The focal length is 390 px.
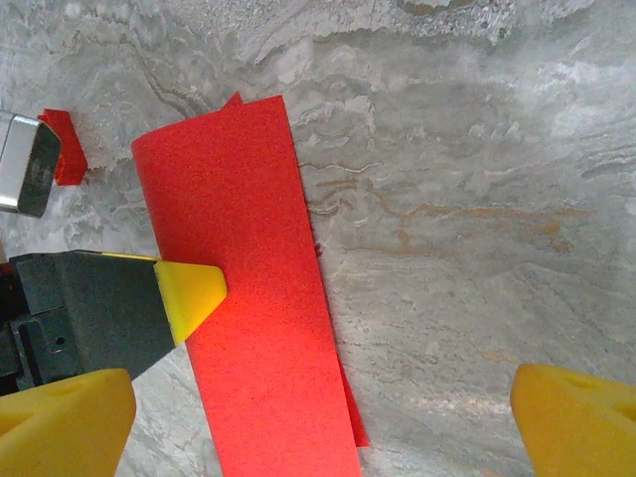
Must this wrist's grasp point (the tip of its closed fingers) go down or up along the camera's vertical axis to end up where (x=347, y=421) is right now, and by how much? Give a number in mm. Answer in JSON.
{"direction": "down", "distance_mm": 52}

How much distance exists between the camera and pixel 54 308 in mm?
142

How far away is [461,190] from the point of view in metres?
0.138

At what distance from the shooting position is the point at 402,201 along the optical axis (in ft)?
0.504

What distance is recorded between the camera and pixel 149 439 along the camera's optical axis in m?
0.338

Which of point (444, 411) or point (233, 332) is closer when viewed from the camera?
point (444, 411)

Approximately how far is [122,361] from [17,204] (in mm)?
87

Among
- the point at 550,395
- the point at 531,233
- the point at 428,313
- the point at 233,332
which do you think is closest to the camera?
the point at 550,395

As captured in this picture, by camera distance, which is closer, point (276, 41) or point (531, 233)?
point (531, 233)

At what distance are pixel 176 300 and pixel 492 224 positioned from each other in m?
0.124

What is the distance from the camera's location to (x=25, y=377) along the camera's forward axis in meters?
0.139

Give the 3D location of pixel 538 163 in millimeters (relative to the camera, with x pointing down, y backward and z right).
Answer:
(-24, -122, 69)

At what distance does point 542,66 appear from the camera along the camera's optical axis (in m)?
0.118

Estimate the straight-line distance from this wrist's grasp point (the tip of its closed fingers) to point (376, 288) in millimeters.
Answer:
78

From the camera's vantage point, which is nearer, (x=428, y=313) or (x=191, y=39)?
(x=428, y=313)

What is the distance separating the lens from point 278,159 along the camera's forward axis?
18.6 centimetres

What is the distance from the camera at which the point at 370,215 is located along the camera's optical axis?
16.4cm

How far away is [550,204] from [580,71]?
0.039m

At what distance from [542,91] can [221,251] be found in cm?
15.6

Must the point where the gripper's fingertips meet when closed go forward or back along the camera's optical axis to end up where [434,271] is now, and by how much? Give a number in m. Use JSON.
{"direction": "forward", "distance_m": 0.055}

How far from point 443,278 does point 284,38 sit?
0.132 metres

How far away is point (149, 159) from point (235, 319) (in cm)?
10.2

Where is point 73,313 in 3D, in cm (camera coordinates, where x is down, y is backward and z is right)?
(2.7, -14.0, -9.0)

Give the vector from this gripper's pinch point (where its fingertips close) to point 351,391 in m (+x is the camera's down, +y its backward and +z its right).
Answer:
(0.036, -0.089, 0.014)

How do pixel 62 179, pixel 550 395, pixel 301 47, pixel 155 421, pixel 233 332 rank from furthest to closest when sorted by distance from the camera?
pixel 62 179 → pixel 155 421 → pixel 233 332 → pixel 301 47 → pixel 550 395

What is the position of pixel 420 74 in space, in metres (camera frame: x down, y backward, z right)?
(-0.061, -0.142, 0.037)

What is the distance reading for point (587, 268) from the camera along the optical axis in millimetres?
117
